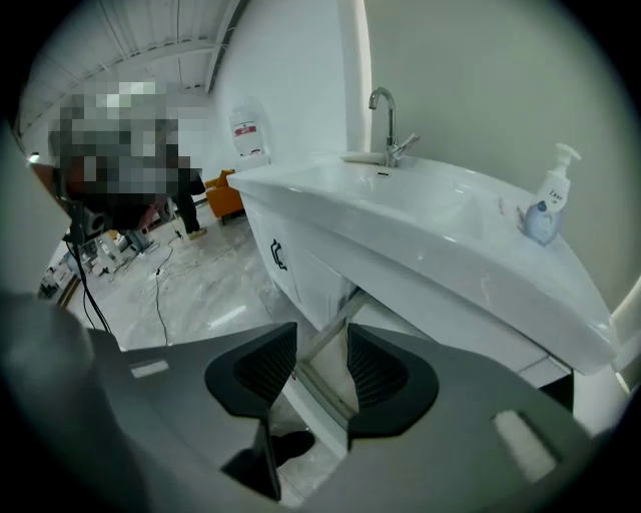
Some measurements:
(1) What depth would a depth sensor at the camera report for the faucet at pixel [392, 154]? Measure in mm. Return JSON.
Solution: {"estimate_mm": 444}
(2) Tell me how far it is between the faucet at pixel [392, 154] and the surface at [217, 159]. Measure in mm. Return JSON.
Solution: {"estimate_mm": 4351}
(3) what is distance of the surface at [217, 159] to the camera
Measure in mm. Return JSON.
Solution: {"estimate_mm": 3028}
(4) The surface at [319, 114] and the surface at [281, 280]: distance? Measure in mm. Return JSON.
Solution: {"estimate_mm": 882}
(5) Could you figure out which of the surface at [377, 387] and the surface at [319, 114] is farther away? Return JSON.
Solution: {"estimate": "surface at [319, 114]"}
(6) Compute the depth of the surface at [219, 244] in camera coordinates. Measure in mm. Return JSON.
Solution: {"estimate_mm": 1598}
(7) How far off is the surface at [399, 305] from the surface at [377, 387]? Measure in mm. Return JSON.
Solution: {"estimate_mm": 149}
